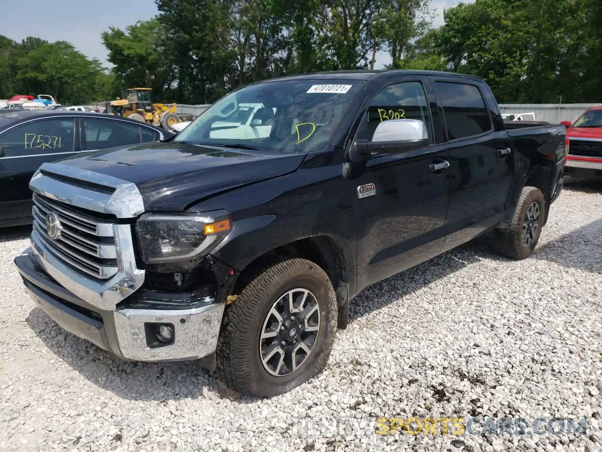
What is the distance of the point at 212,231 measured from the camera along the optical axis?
7.62 feet

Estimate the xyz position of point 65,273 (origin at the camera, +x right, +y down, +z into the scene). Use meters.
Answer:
(-1.33, 0.27, 2.62)

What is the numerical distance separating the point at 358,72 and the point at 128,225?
2297 millimetres

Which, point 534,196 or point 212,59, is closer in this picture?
point 534,196

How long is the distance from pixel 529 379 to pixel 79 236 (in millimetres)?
2959

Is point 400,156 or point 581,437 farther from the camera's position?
point 400,156

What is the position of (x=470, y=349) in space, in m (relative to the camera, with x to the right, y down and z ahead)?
(1.26, 0.92, 3.46)

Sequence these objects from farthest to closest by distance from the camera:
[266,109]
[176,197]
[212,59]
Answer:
[212,59], [266,109], [176,197]

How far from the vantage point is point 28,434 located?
2.56 meters

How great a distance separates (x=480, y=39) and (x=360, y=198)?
4193 cm

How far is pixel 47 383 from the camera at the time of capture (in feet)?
9.84

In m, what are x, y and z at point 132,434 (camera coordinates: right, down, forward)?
(-0.94, 1.16, 2.58)

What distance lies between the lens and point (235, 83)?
1955 inches

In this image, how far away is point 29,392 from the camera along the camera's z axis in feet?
9.54

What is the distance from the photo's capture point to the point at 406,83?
3717 mm

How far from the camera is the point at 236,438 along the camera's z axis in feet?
8.40

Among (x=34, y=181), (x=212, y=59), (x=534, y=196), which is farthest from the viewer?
(x=212, y=59)

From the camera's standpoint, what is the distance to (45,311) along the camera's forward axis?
9.62ft

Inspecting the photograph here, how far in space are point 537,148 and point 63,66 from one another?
7086 cm

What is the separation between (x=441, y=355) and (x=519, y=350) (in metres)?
0.60

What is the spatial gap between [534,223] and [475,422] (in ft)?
11.0

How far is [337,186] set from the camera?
2947mm

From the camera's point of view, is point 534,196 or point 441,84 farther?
point 534,196
